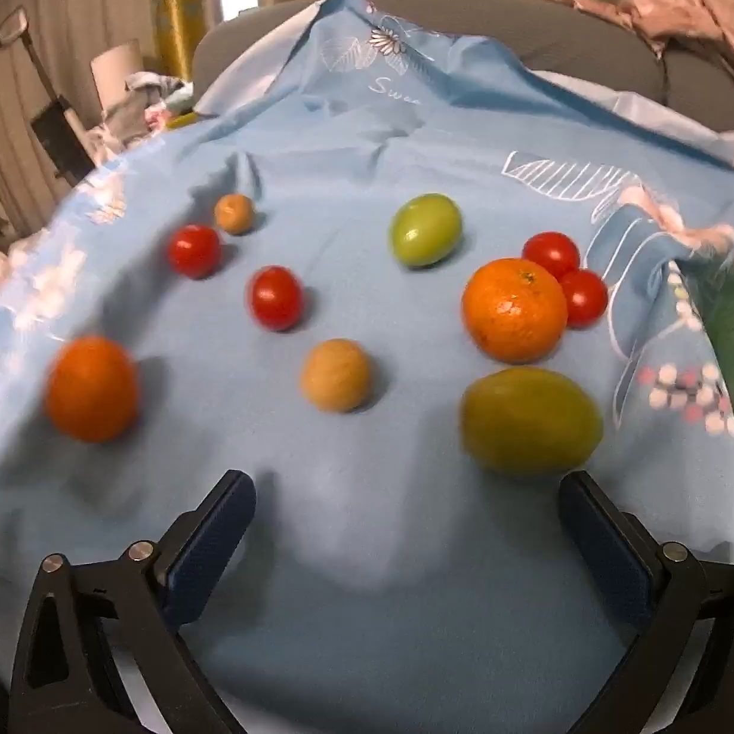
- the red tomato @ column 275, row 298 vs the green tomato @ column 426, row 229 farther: the green tomato
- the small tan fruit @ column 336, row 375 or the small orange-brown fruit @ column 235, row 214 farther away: the small orange-brown fruit
